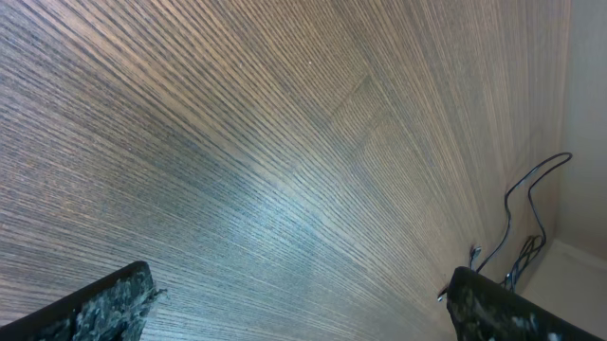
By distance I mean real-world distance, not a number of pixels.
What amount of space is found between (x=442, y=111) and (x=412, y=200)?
0.277 ft

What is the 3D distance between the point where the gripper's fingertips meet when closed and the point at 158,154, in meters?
0.087

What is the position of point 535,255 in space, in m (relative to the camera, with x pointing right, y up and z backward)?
(0.576, -0.209, -0.758)

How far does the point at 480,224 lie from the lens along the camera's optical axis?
42.8 centimetres

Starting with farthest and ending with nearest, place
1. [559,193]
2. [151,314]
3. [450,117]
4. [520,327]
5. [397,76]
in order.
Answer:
[559,193] > [450,117] > [397,76] > [151,314] > [520,327]

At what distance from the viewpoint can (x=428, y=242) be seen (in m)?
0.343

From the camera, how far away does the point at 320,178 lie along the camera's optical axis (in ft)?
0.668

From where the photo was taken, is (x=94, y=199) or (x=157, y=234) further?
(x=157, y=234)

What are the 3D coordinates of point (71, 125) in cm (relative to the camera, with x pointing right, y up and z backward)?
(-8.7, 1.7, -11.4)

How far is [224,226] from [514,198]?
48.9cm

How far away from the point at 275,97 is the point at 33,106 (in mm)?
98

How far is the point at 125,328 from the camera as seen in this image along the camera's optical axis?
82mm

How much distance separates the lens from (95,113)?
4.62 inches

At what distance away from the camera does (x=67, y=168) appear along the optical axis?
118mm

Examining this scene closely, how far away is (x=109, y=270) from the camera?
14.1 cm

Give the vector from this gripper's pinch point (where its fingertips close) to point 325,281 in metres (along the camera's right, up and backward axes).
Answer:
(0.018, -0.056, -0.153)

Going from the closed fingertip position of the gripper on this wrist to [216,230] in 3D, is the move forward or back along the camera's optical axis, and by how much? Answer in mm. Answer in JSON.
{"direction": "forward", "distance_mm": 74}

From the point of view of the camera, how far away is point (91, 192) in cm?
12.6

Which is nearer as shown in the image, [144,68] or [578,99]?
[144,68]

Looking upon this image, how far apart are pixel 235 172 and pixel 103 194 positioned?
6.0cm

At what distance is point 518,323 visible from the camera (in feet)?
0.218

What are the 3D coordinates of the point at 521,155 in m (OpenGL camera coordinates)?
(0.307, 0.022, -0.431)

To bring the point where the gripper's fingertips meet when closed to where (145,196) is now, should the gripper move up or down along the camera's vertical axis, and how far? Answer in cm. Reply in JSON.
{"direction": "up", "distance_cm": 2.2}

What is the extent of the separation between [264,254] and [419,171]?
0.532ft

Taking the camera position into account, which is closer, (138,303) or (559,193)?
(138,303)

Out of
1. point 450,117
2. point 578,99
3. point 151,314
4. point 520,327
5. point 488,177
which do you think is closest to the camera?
point 520,327

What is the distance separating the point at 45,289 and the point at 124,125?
0.253 feet
